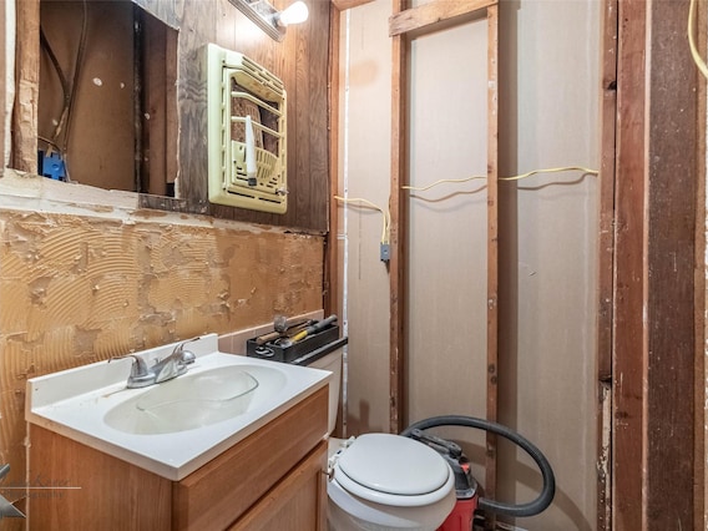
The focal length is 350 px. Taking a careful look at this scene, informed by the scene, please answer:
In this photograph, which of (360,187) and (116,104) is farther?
(360,187)

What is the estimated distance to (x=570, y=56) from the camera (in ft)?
4.46

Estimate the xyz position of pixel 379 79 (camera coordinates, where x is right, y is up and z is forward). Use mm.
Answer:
(123, 907, 1684)

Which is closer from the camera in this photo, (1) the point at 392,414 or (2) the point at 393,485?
(2) the point at 393,485

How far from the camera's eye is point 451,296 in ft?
5.11

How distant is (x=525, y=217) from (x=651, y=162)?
0.78m

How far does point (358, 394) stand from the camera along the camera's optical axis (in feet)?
5.67

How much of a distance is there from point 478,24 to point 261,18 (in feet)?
2.98

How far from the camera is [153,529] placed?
52cm

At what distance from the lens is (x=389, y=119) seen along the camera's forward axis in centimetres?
167

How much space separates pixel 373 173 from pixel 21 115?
1.28m

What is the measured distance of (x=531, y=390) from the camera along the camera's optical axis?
4.66 feet

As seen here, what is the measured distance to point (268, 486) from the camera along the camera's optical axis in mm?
692

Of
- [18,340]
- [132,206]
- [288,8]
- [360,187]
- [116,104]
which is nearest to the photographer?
[18,340]

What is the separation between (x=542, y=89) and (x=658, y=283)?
1.06m

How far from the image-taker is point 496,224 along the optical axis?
55.1 inches

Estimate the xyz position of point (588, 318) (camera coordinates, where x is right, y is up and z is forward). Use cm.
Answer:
(90, -20, 134)

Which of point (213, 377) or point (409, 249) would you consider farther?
point (409, 249)

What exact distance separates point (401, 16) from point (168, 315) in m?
1.57

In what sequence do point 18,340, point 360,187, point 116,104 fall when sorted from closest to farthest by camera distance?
point 18,340 < point 116,104 < point 360,187

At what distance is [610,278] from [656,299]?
65cm

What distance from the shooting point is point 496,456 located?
145 centimetres

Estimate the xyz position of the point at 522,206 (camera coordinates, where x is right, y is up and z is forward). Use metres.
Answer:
(0.70, 0.24, 1.44)
